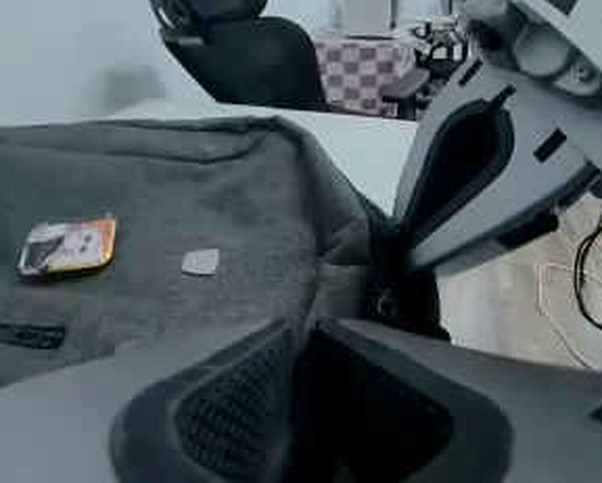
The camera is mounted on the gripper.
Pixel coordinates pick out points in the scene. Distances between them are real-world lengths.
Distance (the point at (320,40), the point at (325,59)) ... 0.102 meters
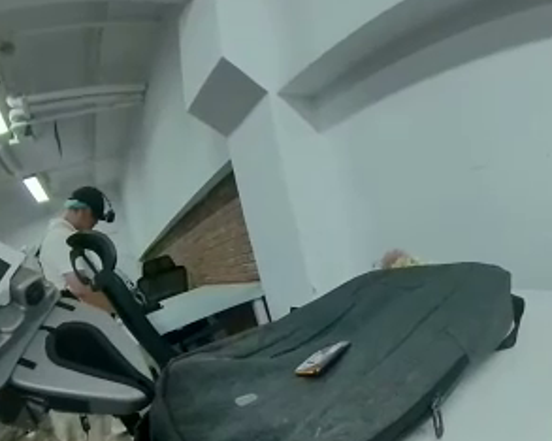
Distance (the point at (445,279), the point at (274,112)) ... 0.914 meters
